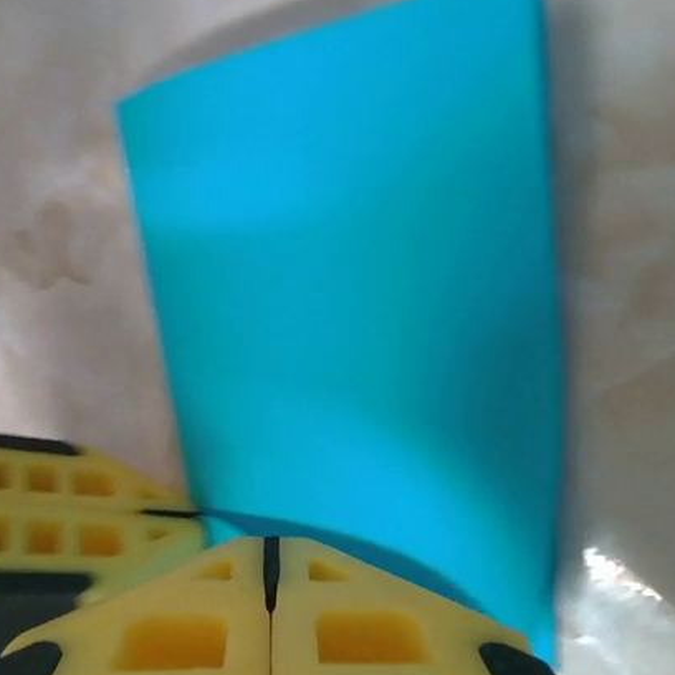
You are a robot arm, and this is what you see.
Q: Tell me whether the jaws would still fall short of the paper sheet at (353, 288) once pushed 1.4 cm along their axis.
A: Yes
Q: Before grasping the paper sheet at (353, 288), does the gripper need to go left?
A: No
